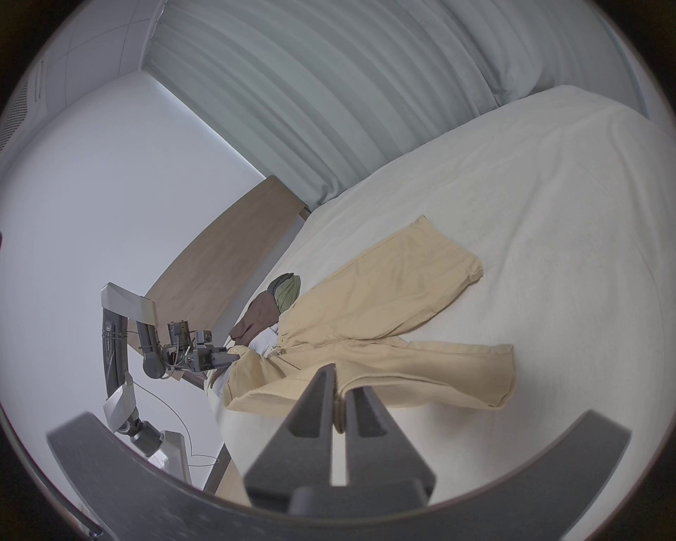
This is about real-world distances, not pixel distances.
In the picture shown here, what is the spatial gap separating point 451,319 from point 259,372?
342 mm

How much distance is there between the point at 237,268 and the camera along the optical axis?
3.393ft

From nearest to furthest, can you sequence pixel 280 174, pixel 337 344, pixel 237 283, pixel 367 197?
pixel 337 344 → pixel 367 197 → pixel 237 283 → pixel 280 174

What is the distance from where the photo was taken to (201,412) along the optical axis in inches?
29.46

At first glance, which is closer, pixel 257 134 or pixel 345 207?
pixel 345 207

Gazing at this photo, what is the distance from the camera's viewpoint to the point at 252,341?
511 millimetres

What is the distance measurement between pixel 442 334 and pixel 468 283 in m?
0.075

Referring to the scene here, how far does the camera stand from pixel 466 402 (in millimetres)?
115

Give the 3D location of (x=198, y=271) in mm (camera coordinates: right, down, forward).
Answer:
(-782, 1, 880)

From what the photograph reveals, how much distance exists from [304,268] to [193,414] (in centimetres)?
109.3

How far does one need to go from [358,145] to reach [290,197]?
0.684 meters

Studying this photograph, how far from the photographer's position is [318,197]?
1.381 metres

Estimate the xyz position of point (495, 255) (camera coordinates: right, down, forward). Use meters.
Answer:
(0.225, -0.022, 0.207)

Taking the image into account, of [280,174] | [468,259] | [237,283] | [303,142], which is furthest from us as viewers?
[280,174]

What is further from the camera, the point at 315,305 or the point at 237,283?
the point at 237,283

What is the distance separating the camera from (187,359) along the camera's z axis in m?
0.340

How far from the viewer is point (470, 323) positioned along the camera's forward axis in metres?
0.186

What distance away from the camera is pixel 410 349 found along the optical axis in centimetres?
21.0

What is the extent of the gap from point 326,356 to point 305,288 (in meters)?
0.324

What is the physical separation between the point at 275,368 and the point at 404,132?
1.233 metres

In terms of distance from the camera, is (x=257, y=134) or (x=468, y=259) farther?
(x=257, y=134)

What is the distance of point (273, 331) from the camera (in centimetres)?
50.7

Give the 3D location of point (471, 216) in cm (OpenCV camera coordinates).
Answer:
(25.4, -10.2, 28.8)
